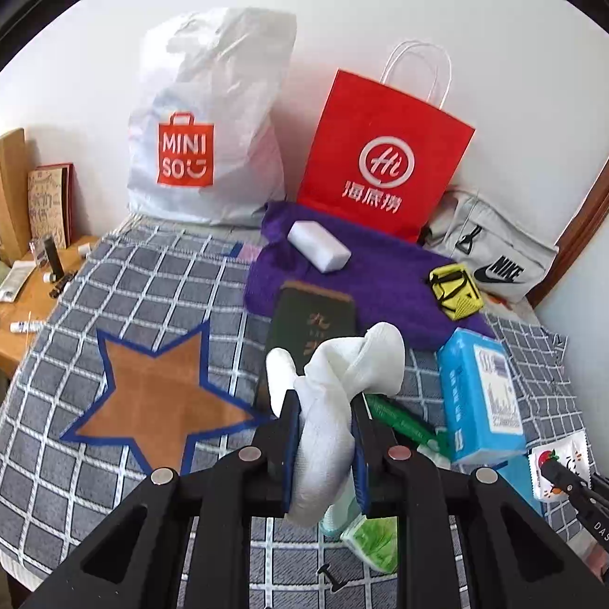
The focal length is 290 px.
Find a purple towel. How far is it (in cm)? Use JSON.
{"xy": [374, 277], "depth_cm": 43.7}
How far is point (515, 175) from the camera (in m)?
0.480
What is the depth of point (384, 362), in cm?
12.7
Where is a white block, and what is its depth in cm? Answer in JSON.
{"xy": [319, 246], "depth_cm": 37.8}
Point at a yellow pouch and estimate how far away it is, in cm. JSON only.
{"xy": [456, 291], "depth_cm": 44.3}
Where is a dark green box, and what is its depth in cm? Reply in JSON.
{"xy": [313, 319], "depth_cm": 26.4}
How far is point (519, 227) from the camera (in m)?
0.462
